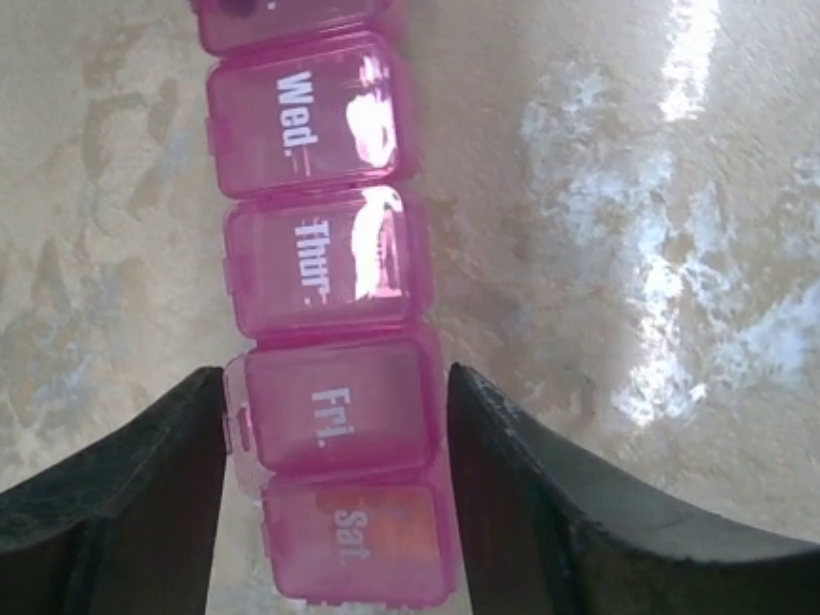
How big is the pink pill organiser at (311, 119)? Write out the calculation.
True size ≈ 4.0 cm
Edges: (210, 129), (412, 102)
Size in the image = √((412 - 210)² + (129 - 102)²) = 204 px
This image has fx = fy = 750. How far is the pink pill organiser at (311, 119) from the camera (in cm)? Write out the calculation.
Depth = focal length × true size / size in the image = 750 × 4.0 / 204 = 14.7 cm
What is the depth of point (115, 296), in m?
0.229
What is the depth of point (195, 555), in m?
0.117
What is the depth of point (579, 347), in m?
0.192
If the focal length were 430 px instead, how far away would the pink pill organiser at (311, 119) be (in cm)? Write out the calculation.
Depth = focal length × true size / size in the image = 430 × 4.0 / 204 = 8.4 cm
